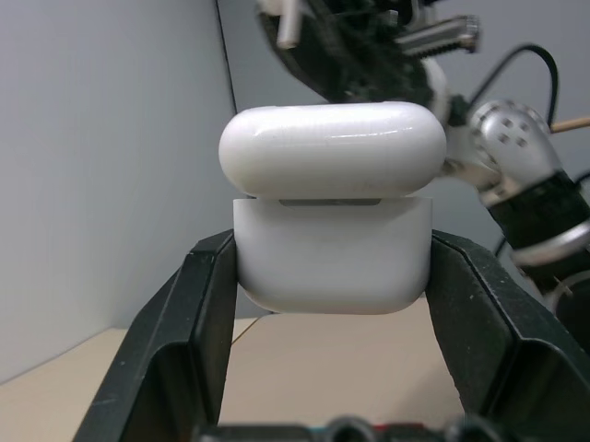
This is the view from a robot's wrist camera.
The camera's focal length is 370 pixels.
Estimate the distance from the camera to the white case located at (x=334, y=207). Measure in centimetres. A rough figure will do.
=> 9 centimeters
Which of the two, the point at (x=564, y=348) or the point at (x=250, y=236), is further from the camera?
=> The point at (x=250, y=236)
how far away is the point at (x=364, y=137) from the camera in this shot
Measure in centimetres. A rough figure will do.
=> 7 centimeters
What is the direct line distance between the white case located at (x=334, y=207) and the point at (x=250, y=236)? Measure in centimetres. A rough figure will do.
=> 2 centimeters
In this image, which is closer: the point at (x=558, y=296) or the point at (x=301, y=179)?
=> The point at (x=301, y=179)
